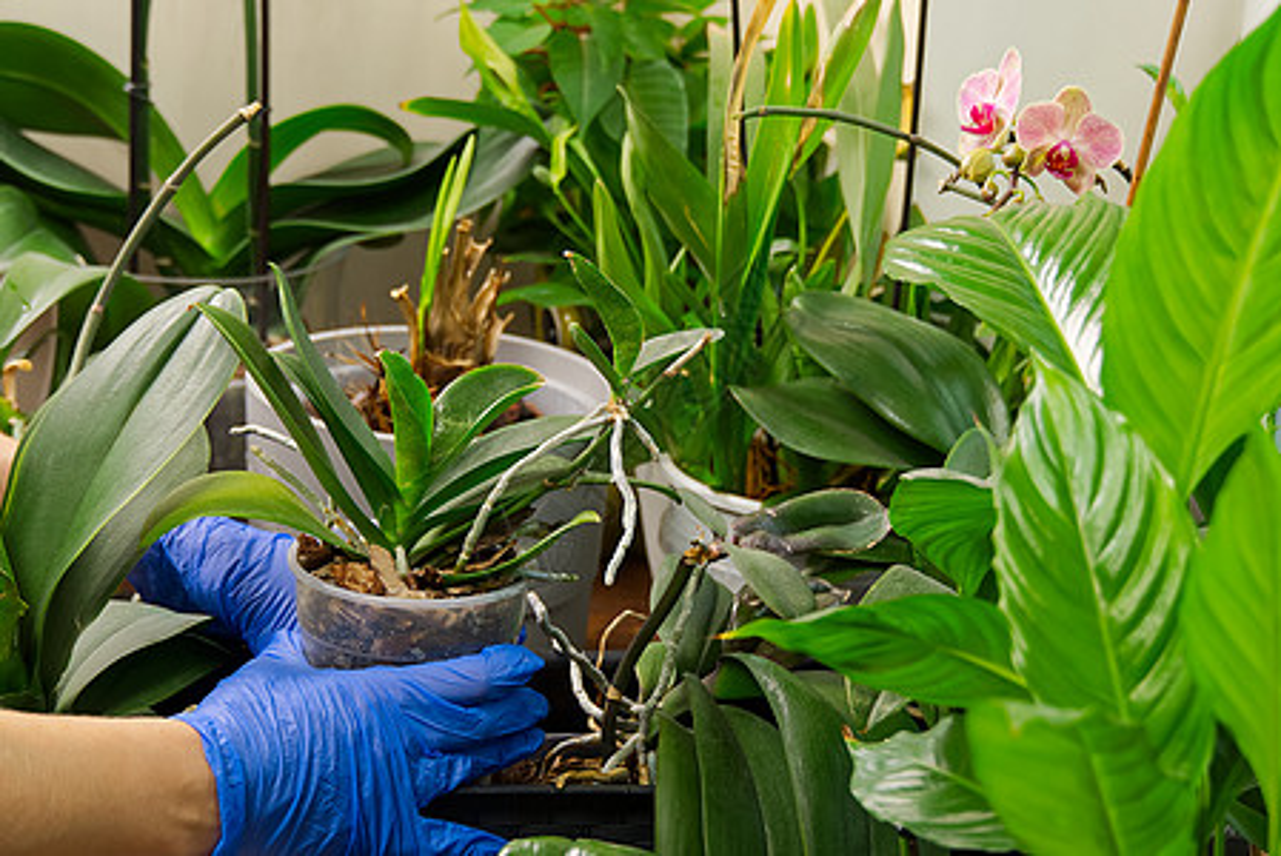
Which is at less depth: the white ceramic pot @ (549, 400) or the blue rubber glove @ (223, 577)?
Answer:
The blue rubber glove, I think.
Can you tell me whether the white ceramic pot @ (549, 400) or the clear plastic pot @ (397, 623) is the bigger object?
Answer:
the white ceramic pot
